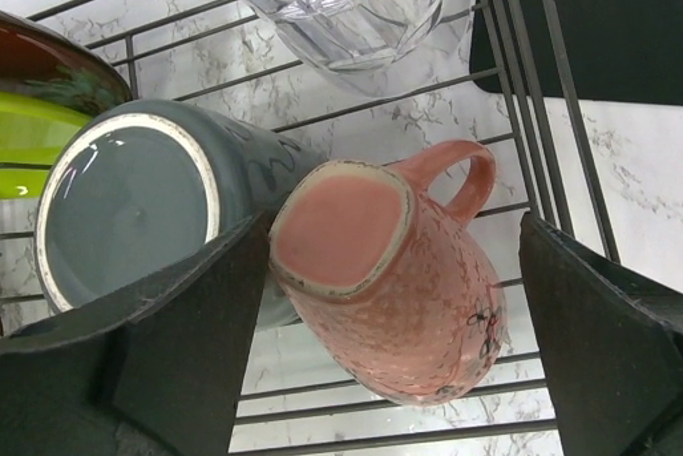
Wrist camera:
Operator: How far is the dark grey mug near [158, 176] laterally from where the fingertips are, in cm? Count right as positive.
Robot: -7.4
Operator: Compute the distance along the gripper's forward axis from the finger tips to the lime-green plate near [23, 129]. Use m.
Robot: 0.058
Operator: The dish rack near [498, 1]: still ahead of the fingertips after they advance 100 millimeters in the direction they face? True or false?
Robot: True
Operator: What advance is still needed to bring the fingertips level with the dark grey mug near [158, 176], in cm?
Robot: 2.1
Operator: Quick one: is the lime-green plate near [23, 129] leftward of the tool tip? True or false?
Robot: True
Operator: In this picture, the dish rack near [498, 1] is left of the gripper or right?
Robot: right
